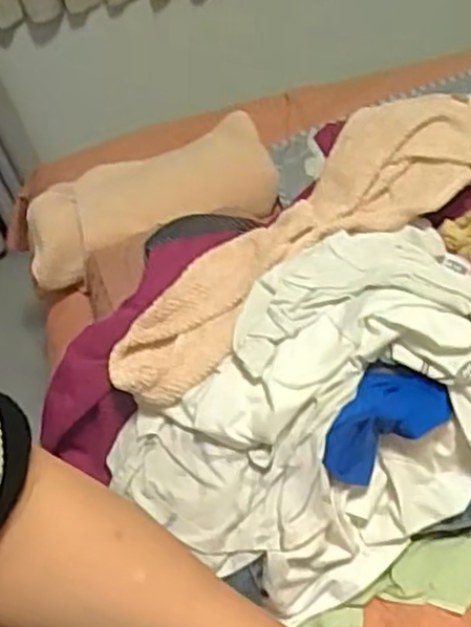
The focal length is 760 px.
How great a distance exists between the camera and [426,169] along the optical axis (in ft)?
3.00

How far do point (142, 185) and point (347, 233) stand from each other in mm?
499

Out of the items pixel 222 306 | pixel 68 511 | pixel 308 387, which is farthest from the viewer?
pixel 222 306

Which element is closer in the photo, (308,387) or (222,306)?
(308,387)

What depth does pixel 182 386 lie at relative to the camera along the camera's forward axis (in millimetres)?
763

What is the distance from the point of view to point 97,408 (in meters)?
0.87

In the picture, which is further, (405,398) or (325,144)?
(325,144)

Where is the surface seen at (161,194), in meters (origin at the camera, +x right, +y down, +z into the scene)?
(-0.108, -0.175, 1.215)

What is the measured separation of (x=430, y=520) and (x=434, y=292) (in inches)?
9.37

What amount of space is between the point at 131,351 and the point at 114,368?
0.03 meters

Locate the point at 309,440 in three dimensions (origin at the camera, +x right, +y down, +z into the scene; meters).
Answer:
(0.071, 0.122, 0.711)

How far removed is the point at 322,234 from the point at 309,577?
36.5 cm

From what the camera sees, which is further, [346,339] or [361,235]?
[361,235]

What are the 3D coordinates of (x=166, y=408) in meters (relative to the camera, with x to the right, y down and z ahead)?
(-0.069, 0.098, 0.780)

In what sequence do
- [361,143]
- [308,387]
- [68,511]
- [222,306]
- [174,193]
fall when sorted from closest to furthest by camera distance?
[68,511] → [308,387] → [222,306] → [361,143] → [174,193]

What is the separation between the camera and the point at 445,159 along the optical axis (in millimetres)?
918

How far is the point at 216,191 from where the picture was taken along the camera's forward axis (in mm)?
1185

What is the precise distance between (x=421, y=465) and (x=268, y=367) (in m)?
0.19

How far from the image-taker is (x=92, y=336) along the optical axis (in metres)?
0.87

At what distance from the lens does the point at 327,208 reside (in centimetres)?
88.1

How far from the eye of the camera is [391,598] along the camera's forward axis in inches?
29.31

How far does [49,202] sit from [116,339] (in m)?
0.40

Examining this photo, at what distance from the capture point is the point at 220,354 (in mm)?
777
